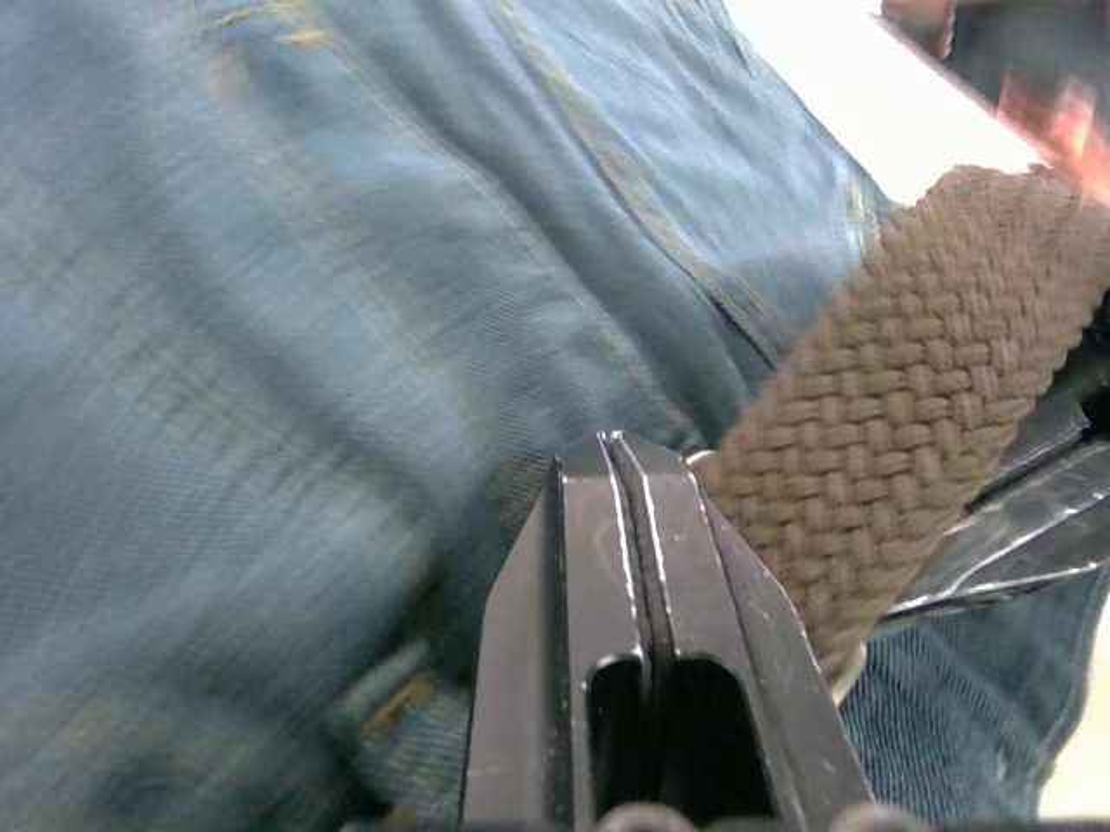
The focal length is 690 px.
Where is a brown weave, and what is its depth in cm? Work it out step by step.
Location: (885, 423)
Endpoints: (818, 323), (997, 463)
Apparent span = sqrt((997 - 818)**2 + (463 - 323)**2) = 227 px
Real span ~ 3.1 cm
Depth = focal length * real span / apparent span = 690 * 3.1 / 227 = 9.4 cm
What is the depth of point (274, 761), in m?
0.071
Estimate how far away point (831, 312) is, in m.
0.106
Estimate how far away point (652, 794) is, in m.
0.066
